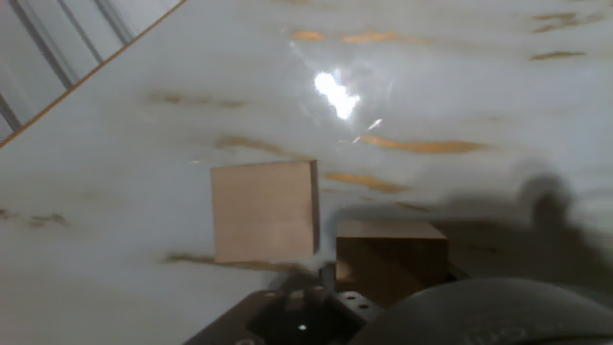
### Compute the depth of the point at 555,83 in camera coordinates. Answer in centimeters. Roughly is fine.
~24 centimetres

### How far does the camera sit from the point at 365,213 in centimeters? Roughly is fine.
~26 centimetres

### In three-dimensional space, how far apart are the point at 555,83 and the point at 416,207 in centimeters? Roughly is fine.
~10 centimetres

